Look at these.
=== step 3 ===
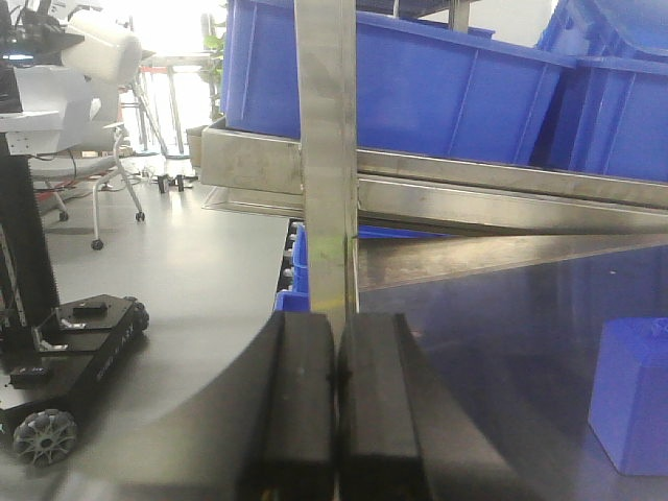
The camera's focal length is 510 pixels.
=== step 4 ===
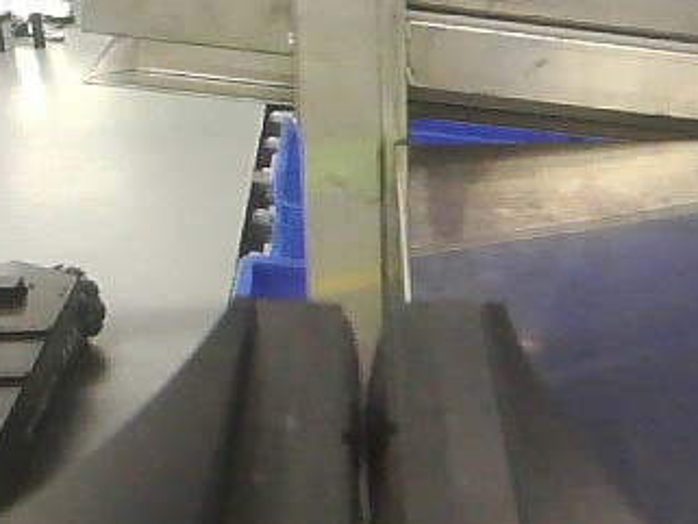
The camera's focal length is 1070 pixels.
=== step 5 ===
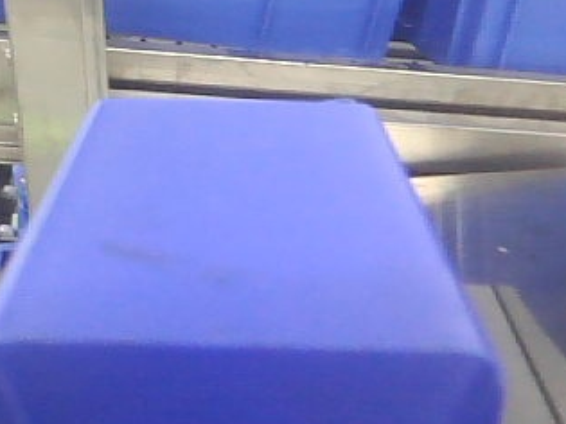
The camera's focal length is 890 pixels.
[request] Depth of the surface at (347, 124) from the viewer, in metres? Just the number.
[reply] 0.113
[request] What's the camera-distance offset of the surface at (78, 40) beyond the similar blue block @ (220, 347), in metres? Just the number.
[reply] 0.476
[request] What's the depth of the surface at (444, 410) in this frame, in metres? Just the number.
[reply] 0.068
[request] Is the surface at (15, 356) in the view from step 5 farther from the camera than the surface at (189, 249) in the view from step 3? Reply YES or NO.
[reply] NO
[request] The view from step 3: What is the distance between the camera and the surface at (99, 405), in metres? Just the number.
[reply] 1.255
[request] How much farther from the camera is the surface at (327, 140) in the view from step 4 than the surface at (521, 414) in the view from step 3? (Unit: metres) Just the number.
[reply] 0.274
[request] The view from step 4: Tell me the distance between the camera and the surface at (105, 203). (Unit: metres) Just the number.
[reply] 2.142
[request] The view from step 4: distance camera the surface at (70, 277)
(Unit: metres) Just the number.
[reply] 1.636
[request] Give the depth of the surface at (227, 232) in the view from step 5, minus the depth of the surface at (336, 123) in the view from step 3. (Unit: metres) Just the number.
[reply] -0.459
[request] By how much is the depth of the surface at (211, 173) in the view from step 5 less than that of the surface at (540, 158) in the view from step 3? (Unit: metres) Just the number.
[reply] 0.650
